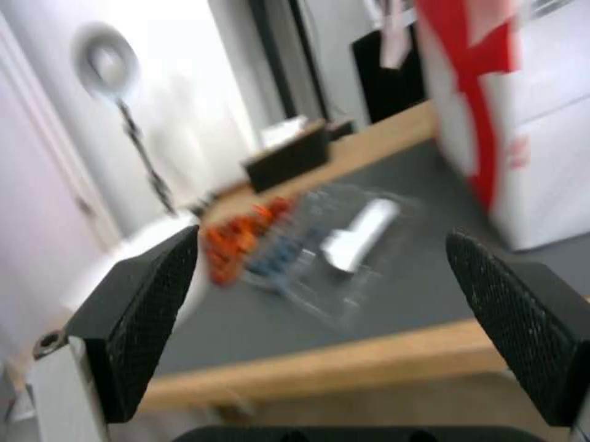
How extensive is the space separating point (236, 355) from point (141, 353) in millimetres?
307

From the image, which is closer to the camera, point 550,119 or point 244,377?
point 550,119

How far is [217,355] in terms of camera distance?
387 mm

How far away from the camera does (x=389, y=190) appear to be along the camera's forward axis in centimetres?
50.5

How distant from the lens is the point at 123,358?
2.86 inches

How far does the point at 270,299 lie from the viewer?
428 millimetres

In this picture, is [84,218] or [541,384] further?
[84,218]

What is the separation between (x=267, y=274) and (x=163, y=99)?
75.3 centimetres

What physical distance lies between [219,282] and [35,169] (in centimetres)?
79.2

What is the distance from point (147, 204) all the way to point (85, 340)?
1198mm

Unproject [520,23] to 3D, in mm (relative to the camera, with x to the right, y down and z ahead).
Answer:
(170, -116, 226)

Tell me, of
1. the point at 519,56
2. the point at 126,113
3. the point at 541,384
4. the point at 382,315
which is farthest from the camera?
the point at 126,113

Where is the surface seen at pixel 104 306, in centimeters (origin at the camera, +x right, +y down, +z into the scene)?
(-5.0, 1.6, 7.6)

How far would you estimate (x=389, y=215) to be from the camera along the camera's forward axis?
0.409 meters

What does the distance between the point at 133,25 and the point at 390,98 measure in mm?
2151

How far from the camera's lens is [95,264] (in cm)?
101.1

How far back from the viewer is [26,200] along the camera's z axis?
915 mm

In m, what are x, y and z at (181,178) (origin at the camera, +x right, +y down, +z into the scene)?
(-0.420, -0.121, 1.064)

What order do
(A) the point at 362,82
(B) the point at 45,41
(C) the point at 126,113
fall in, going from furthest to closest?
(A) the point at 362,82 → (B) the point at 45,41 → (C) the point at 126,113

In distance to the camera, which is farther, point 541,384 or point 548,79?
point 548,79

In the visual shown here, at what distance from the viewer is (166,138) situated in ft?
3.330

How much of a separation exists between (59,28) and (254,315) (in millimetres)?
1050

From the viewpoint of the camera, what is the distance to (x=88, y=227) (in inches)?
39.26
